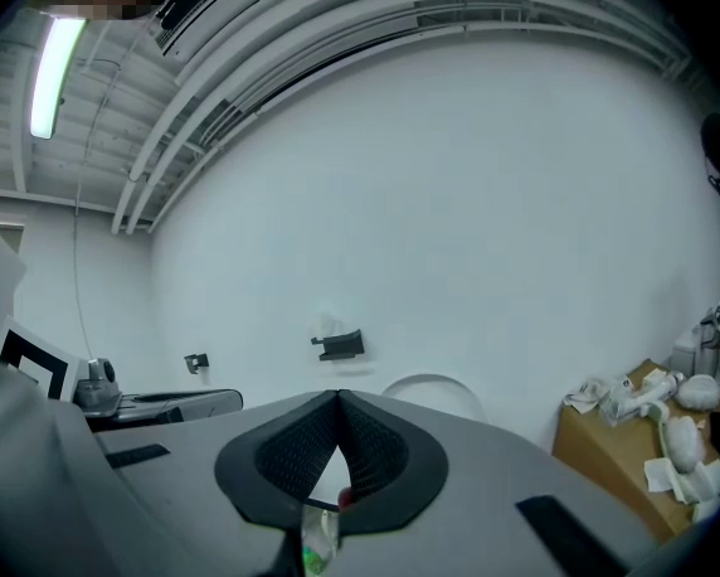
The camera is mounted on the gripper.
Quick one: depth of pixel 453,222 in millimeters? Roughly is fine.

around 606 millimeters

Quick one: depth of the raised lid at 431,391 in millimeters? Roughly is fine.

around 472 millimeters

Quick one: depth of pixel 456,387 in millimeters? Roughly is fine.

around 452 millimeters

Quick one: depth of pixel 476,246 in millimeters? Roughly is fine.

around 582 millimeters

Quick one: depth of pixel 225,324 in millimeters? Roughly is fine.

around 936 millimeters

